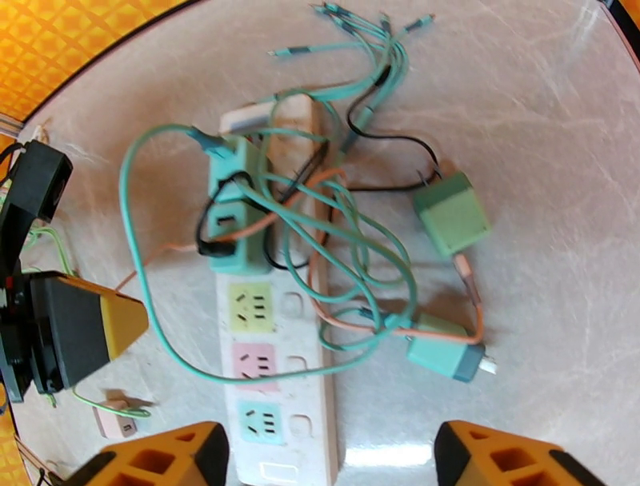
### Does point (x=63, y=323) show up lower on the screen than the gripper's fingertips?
no

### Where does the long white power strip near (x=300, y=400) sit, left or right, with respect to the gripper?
left

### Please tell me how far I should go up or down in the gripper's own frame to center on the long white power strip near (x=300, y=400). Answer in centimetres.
down: 9.5 centimeters

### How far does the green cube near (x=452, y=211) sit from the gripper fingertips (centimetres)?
~15.6 centimeters

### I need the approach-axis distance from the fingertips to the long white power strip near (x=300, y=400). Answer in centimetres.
~8.9 centimeters

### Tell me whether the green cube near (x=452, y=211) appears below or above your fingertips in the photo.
above

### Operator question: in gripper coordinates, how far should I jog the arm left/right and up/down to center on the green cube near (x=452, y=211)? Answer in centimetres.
right: 7.5 centimeters, up: 2.1 centimeters

